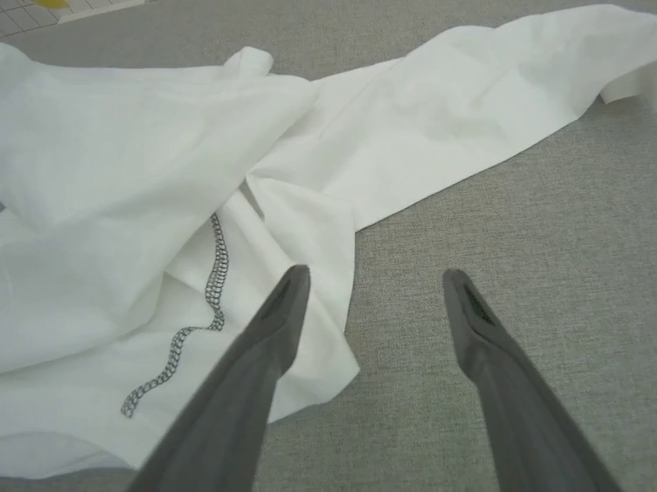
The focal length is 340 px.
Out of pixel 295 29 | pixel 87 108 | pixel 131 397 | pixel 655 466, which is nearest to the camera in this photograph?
pixel 655 466

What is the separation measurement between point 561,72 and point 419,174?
0.107 meters

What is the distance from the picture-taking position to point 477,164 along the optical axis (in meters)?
0.179

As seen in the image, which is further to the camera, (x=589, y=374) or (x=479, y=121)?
(x=479, y=121)

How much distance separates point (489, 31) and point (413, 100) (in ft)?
0.244

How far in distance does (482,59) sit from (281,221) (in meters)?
0.162

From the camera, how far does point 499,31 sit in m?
0.198

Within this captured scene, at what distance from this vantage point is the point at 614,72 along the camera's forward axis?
15.9 centimetres

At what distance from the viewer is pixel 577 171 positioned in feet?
0.558

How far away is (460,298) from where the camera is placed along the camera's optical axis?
3.44 inches

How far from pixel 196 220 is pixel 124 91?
3.25 inches

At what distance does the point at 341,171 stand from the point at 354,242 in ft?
0.139

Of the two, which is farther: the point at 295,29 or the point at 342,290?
the point at 295,29

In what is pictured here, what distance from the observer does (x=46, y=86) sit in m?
0.190

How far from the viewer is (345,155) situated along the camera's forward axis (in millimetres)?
189

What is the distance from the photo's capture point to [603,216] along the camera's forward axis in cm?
15.8

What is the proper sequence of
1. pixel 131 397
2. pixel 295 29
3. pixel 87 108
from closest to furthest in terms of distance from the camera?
pixel 131 397 < pixel 87 108 < pixel 295 29

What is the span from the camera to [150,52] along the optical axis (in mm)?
265

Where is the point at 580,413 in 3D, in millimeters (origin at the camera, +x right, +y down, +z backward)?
(106, 71, -129)

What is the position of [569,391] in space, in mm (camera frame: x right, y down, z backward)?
(103, 63, -133)

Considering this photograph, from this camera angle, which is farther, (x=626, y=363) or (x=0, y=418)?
(x=0, y=418)

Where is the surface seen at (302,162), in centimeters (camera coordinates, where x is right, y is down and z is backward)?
(-1.3, -4.5, -18.3)

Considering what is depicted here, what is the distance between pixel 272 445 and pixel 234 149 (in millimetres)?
138
